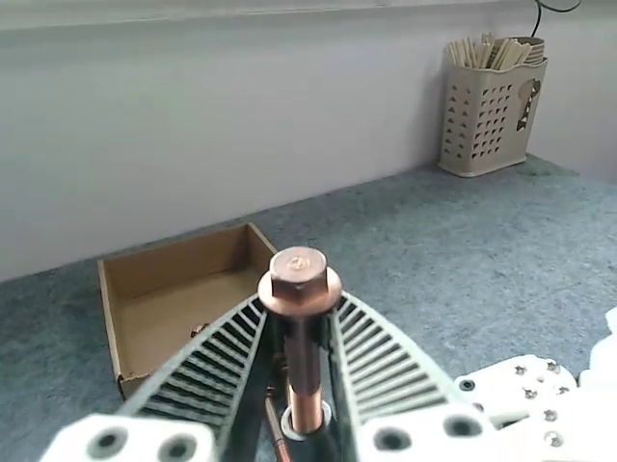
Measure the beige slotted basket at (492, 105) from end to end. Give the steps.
Real size ≈ 15.2 cm
Edges: (487, 172), (497, 71)
Size in pixels = √((497 - 487)² + (172 - 71)²) = 101 px
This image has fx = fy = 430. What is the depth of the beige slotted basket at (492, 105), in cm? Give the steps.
Depth = focal length · real size / size in pixels = 430 · 15.2 / 101 = 64.7 cm
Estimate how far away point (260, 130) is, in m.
0.532
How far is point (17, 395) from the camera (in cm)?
33.3
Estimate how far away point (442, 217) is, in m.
0.564
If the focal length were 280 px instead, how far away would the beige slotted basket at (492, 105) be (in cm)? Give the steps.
Depth = focal length · real size / size in pixels = 280 · 15.2 / 101 = 42.1 cm
